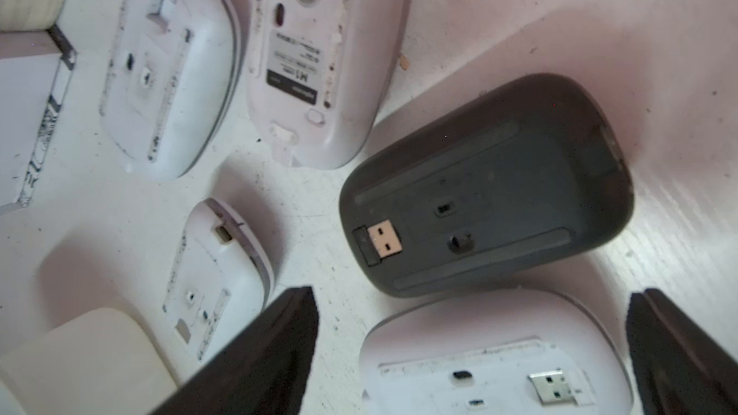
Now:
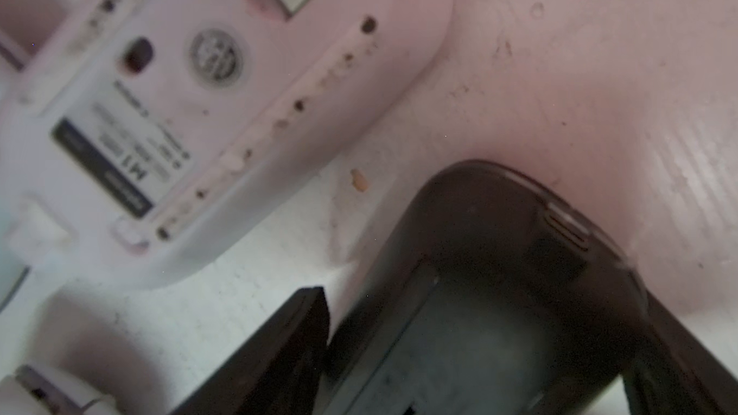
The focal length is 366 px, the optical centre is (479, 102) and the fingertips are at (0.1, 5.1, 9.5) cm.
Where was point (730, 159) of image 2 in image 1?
[660, 18]
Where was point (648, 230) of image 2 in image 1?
[605, 83]
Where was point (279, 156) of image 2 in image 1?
[355, 22]
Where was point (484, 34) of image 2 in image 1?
out of view
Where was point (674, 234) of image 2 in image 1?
[625, 84]
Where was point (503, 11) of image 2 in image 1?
out of view
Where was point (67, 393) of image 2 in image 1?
[230, 215]
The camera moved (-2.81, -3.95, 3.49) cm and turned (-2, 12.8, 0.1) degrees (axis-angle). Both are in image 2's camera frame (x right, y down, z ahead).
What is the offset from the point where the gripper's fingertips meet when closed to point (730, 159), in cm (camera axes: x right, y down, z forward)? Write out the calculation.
Same point in image 1: (660, 18)
Lens distortion: small
With the camera's turn undone = (660, 18) rotated by (2, -12.8, -0.1) degrees = (568, 11)
Parallax in x = 568 - 730 = -162 px
Pixels from centre = 568 - 479 = 89 px
Depth = (focal length × move right - pixels from centre × move ahead) / parallax = (366 × (-2.81) - 89 × 3.49) / (-162) = (-1028.46 - 310.61) / (-162) = -1339.07 / (-162) = 8.3 cm
Right of the camera = (x - centre x) × depth / focal length = (730 - 479) × 8.3 / 366 = 5.7 cm
Down from the camera = (y - centre y) × depth / focal length = (159 - 102) × 8.3 / 366 = 1.3 cm
Offset = (right, down, depth) - fingertips = (5.7, 1.3, 8.3) - (0.1, 5.1, 9.5) = (5.6, -3.8, -1.2) cm
Would closing now pinch that exact spot? no
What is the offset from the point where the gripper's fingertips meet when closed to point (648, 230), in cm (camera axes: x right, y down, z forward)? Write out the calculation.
Same point in image 1: (605, 83)
Lens distortion: small
With the camera's turn undone = (605, 83) rotated by (2, -12.8, -0.1) degrees = (519, 71)
Parallax in y = 71 - 230 = -159 px
Pixels from centre = 71 - 102 = -31 px
Depth = (focal length × move down - pixels from centre × move ahead) / parallax = (366 × (-3.95) - (-31) × 3.49) / (-159) = (-1445.7 - (-108.19)) / (-159) = -1337.51 / (-159) = 8.4 cm
Right of the camera = (x - centre x) × depth / focal length = (648 - 479) × 8.4 / 366 = 3.9 cm
Down from the camera = (y - centre y) × depth / focal length = (230 - 102) × 8.4 / 366 = 2.9 cm
Offset = (right, down, depth) - fingertips = (3.9, 2.9, 8.4) - (0.1, 5.1, 9.5) = (3.8, -2.2, -1.1) cm
Would closing now pinch that exact spot? no
